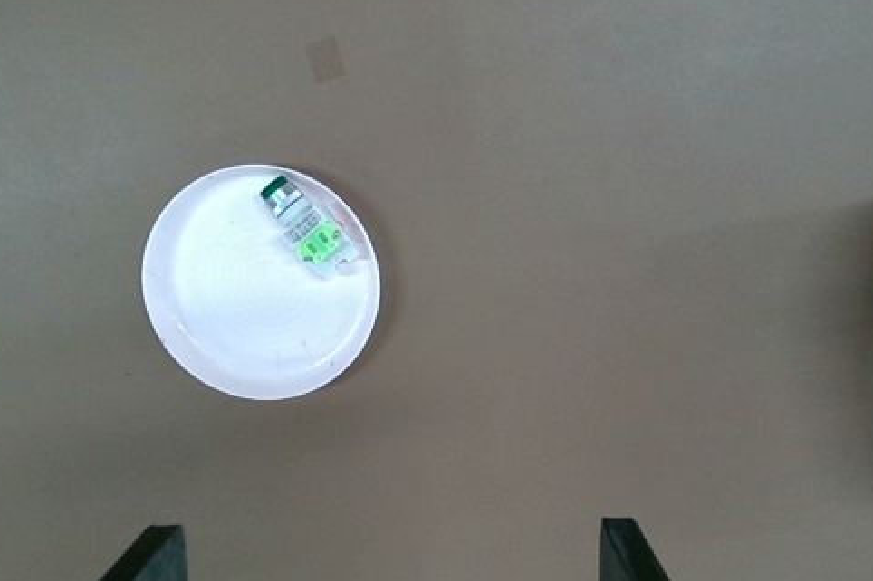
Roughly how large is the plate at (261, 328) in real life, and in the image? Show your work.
Real span ≈ 18.5 cm
Edges: (142, 282), (379, 282)
Apparent span = 379 − 142 = 237 px
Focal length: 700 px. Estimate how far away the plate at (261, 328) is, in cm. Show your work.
Depth = focal length × real span ÷ apparent span = 700 × 18.5 ÷ 237 = 54.6 cm
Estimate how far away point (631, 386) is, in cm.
56.0
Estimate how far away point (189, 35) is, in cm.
52.5
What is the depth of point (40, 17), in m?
0.527
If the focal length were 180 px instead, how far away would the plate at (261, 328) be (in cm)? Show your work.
Depth = focal length × real span ÷ apparent span = 180 × 18.5 ÷ 237 = 14.1 cm
